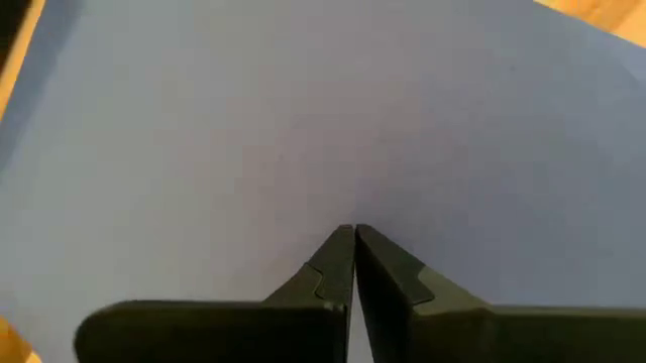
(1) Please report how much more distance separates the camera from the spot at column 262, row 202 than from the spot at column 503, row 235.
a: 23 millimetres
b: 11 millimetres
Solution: a
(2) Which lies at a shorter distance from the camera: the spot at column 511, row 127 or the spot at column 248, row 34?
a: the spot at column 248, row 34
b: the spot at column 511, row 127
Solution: b
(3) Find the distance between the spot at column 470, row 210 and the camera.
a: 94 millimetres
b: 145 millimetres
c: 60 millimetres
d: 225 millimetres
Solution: a
